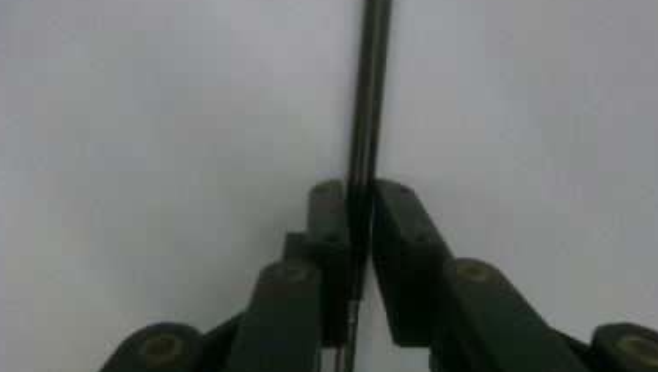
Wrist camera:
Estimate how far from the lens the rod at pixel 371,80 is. 10.7 cm
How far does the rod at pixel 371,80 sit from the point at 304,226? 4.7 cm
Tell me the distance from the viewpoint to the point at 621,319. 12.2 cm
